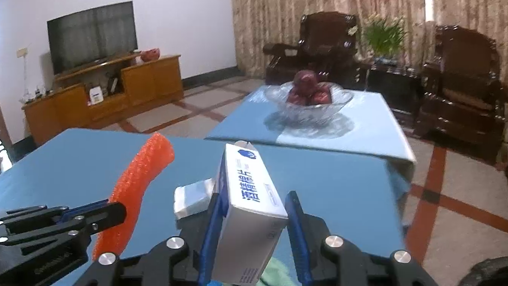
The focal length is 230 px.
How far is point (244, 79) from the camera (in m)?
3.665
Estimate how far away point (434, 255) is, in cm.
64.9
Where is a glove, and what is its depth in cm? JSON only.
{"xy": [275, 276], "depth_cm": 25.2}
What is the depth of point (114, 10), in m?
2.095
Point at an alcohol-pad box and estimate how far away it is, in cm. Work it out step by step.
Location: (250, 202)
Opposite edges: (222, 214), (287, 217)
Size in the image = sqrt((287 - 222)**2 + (217 - 214)**2) = 65 px
Actual size ~ 3.1 cm
Distance = focal length * actual size / size in the image = 230 * 3.1 / 65 = 11.0 cm
